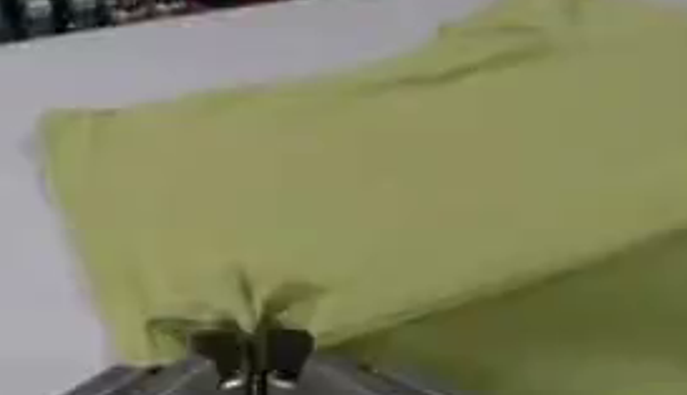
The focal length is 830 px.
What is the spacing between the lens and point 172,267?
36.2cm

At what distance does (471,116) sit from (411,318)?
18.9 centimetres

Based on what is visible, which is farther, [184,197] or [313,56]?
[313,56]

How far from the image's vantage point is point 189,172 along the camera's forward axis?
43.1 centimetres

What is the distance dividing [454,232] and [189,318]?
0.127 meters

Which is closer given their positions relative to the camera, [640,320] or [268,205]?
[640,320]

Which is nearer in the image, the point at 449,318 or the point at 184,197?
the point at 449,318

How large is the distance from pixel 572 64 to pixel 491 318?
0.262 meters

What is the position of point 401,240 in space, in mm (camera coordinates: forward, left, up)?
(384, -24, -19)

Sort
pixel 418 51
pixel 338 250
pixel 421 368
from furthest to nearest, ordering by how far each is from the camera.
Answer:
pixel 418 51 > pixel 338 250 > pixel 421 368

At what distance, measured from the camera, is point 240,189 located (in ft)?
1.373

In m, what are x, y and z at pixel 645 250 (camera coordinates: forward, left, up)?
(0.381, -0.125, -0.021)

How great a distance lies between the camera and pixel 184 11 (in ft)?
4.412

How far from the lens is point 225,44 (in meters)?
0.578

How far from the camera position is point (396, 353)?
32.3cm

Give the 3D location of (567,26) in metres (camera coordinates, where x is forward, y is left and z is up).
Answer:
(0.606, -0.153, 0.120)

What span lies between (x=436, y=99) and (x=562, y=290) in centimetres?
18.1

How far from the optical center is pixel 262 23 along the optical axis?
60.9 cm

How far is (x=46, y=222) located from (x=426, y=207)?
183 mm

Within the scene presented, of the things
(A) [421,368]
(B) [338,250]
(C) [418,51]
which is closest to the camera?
(A) [421,368]

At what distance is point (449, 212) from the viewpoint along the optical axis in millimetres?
405

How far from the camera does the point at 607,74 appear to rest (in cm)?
54.2

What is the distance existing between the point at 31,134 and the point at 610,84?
0.348 m
